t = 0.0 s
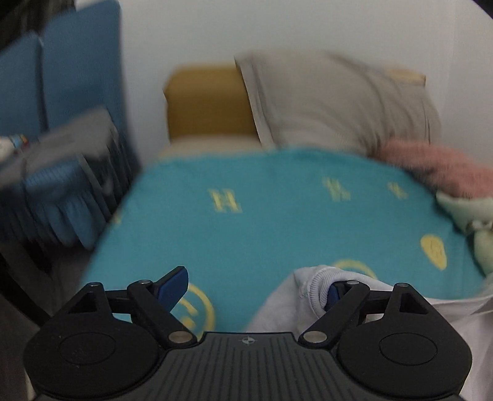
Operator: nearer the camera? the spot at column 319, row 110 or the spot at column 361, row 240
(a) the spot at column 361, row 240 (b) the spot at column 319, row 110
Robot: (a) the spot at column 361, row 240
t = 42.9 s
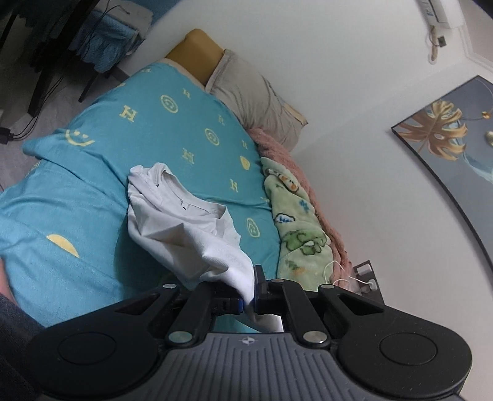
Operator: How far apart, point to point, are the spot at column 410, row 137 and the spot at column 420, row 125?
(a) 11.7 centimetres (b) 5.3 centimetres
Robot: (a) 11.7 centimetres
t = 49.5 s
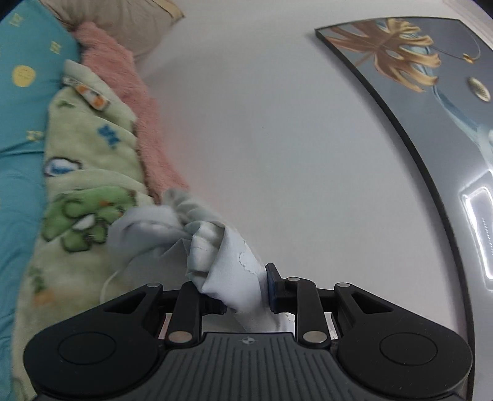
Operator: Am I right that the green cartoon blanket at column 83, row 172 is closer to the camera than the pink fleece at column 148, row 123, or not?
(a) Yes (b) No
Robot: (a) Yes
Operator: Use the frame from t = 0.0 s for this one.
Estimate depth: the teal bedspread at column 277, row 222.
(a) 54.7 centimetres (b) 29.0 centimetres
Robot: (b) 29.0 centimetres
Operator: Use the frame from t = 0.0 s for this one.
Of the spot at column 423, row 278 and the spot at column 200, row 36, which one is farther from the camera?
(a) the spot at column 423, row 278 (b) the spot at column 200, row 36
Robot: (b) the spot at column 200, row 36
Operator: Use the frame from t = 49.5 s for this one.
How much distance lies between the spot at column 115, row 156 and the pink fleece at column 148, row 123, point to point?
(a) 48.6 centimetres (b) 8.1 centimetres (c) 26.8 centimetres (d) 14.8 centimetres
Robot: (d) 14.8 centimetres
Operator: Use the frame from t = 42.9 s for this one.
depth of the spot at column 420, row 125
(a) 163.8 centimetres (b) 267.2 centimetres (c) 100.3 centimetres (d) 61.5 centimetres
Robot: (c) 100.3 centimetres
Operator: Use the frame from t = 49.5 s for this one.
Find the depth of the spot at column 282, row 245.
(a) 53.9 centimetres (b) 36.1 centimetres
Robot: (a) 53.9 centimetres
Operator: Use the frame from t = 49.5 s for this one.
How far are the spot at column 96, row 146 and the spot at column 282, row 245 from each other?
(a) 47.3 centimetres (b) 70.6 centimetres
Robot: (a) 47.3 centimetres
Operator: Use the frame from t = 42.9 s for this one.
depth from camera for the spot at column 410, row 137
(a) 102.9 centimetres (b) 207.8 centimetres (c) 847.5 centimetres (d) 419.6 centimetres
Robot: (a) 102.9 centimetres
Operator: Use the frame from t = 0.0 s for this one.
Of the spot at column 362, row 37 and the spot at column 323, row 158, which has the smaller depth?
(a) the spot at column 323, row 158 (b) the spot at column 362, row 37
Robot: (a) the spot at column 323, row 158
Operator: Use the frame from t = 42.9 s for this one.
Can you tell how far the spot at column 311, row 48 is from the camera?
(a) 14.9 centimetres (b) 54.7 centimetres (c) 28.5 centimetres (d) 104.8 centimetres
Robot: (d) 104.8 centimetres
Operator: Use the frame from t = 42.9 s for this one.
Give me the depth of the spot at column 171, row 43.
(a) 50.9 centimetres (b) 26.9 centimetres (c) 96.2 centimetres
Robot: (c) 96.2 centimetres
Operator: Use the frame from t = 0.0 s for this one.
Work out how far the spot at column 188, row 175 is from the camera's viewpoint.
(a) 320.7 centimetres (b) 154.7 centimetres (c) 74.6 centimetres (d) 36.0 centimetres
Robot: (d) 36.0 centimetres
